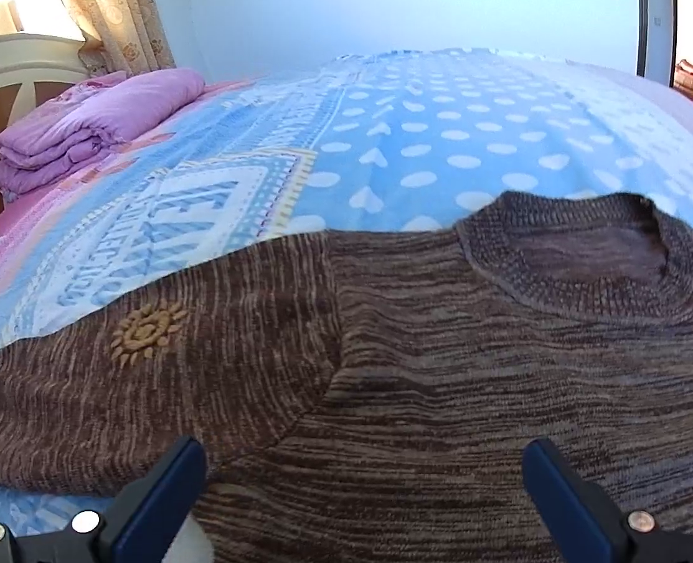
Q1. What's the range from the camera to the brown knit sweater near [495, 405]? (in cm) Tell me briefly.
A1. That's 14.5 centimeters.

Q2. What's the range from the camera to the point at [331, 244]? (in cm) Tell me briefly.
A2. That's 23.9 centimeters.

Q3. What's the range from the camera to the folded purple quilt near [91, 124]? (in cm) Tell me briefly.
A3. That's 64.7 centimeters.

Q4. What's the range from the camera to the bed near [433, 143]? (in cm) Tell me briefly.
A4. That's 37.5 centimeters.

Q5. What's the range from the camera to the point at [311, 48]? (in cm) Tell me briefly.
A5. That's 179.4 centimeters.

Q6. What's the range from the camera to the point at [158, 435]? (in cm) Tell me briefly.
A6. That's 14.9 centimeters.

